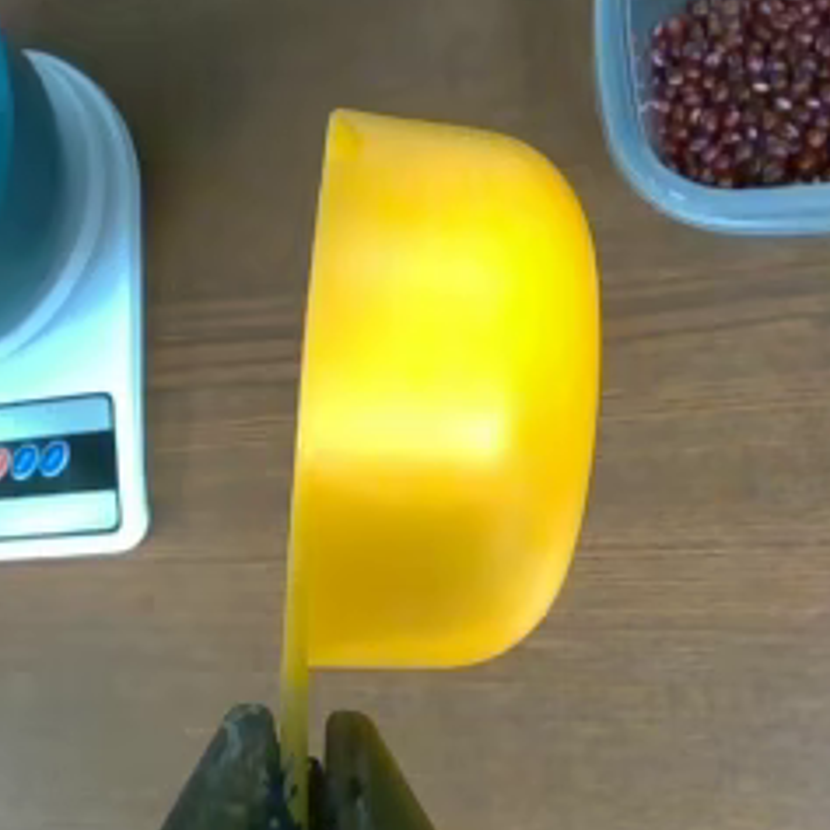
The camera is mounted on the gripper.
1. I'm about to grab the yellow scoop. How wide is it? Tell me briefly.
2.7 cm
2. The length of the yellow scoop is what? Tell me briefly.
It comes to about 5.2 cm.
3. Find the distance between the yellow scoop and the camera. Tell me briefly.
Approximately 10.1 cm.
